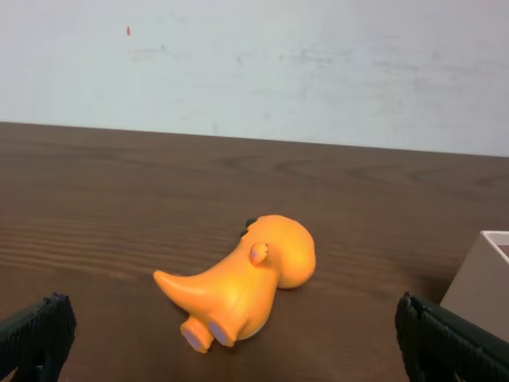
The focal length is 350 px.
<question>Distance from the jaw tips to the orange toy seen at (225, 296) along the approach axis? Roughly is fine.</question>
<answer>Looks like 11 centimeters.</answer>
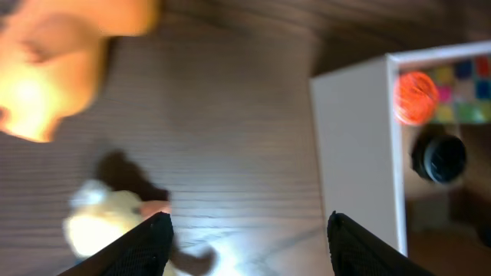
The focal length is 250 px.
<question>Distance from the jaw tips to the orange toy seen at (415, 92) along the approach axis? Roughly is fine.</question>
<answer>Looks like 16 centimeters.</answer>
